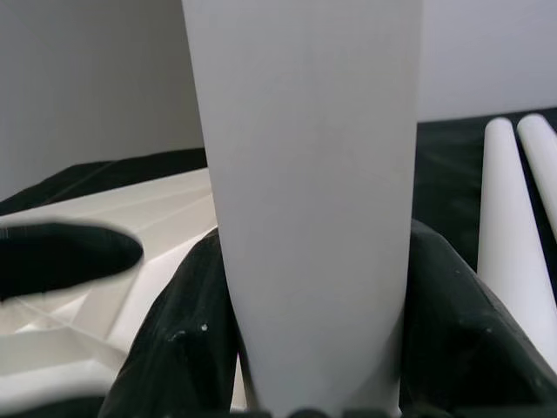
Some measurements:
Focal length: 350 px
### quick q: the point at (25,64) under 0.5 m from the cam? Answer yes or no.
No

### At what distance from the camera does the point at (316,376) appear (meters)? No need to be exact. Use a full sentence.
By my estimate, the point at (316,376) is 0.06 m from the camera.

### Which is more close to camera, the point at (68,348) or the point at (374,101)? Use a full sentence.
In the comparison between the point at (68,348) and the point at (374,101), the closer to the camera is the point at (374,101).

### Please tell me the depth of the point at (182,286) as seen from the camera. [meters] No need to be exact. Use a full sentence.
Relative to the camera, the point at (182,286) sits at a depth of 0.06 m.

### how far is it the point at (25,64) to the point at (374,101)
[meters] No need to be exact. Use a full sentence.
In the real scene, the point at (25,64) and the point at (374,101) are separated by 1.06 m, point to point.

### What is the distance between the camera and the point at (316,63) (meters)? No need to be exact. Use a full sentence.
The point at (316,63) has a depth from the camera of 0.05 m.

